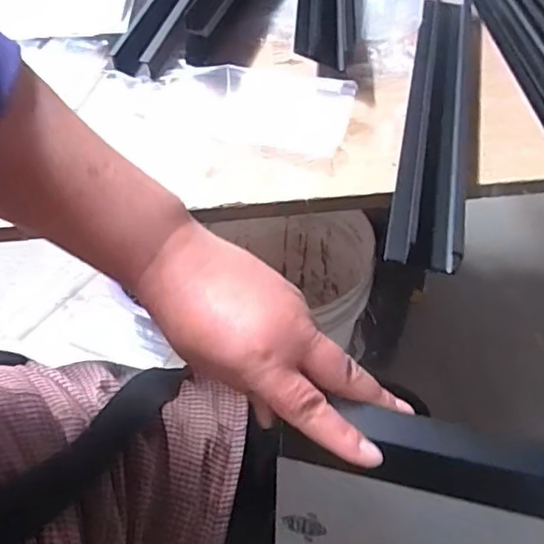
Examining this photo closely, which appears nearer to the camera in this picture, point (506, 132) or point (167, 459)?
point (167, 459)

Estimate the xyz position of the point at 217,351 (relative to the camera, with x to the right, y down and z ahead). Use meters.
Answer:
(-0.028, 0.041, 0.300)

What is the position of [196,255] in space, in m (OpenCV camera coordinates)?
(-0.041, -0.009, 0.318)

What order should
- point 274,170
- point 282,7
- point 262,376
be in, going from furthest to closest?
point 282,7, point 274,170, point 262,376

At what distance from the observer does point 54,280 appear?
1.338 m

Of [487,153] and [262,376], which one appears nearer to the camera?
[262,376]

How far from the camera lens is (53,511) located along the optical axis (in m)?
0.317

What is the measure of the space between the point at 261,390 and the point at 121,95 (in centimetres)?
33.5

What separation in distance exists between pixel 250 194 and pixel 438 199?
137 millimetres

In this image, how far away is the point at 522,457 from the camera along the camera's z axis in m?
0.297

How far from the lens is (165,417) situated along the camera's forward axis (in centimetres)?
43.3

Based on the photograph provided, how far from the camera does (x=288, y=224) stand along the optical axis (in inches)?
42.75

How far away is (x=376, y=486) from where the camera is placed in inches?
43.66

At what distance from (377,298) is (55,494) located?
0.673 metres

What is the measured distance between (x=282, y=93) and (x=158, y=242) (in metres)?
0.245

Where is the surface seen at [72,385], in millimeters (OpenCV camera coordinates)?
(-147, 84, 433)

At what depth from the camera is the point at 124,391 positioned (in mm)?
430

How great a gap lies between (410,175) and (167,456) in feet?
0.899

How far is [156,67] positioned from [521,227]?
4.725 feet

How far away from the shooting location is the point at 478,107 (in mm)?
503

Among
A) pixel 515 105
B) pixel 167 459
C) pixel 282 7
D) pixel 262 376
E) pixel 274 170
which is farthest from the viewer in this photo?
pixel 282 7

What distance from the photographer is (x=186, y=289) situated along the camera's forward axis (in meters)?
0.308

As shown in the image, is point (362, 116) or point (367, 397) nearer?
point (367, 397)
